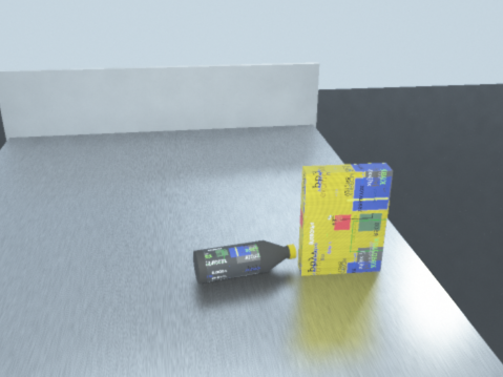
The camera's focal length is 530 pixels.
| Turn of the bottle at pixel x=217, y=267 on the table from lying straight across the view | 16 degrees |
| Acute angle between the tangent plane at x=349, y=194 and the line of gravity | 0 degrees |
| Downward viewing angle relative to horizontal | 26 degrees |
